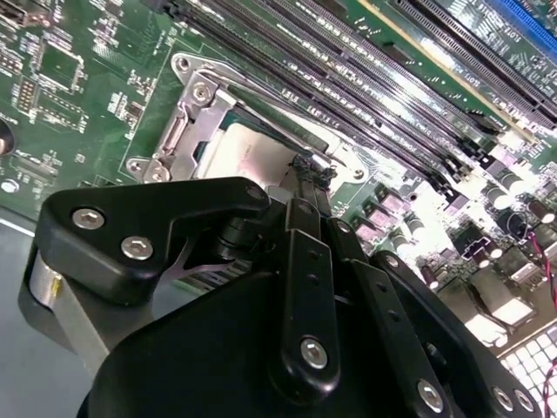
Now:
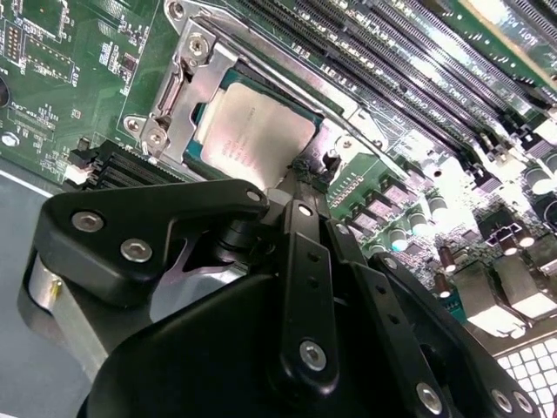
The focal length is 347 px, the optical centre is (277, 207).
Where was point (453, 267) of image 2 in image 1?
[436, 284]
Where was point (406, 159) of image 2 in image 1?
[385, 186]
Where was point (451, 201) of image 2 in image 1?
[427, 221]
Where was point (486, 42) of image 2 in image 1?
[443, 82]
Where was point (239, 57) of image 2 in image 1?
[237, 102]
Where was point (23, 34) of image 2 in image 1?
[38, 87]
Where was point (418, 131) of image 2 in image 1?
[393, 160]
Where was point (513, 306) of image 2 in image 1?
[494, 314]
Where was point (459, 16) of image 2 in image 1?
[420, 63]
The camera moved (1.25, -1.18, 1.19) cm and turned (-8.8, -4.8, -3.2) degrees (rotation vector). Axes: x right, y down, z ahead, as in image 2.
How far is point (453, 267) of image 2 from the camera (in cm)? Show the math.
Same point in image 1: (436, 284)
Lens distortion: small
Without the rotation = (436, 284) rotated by (8.8, 4.8, 3.2) degrees = (465, 241)
Parallax in y = 241 - 267 = -26 px
Pixels from centre = 241 - 207 = 34 px
Depth = (focal length * move down - pixels from centre * move ahead) / parallax = (347 * (-1.18) - 34 * 1.19) / (-26) = (-409.46 - 40.46) / (-26) = -449.92 / (-26) = 17.3 cm
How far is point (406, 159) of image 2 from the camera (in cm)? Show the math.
Same point in image 1: (385, 186)
Lens distortion: small
Without the rotation = (385, 186) rotated by (8.8, 4.8, 3.2) degrees = (423, 137)
Parallax in y = 137 - 159 = -22 px
Pixels from centre = 137 - 207 = -70 px
Depth = (focal length * move down - pixels from centre * move ahead) / parallax = (347 * (-1.18) - (-70) * 1.19) / (-22) = (-409.46 - (-83.3)) / (-22) = -326.16 / (-22) = 14.8 cm
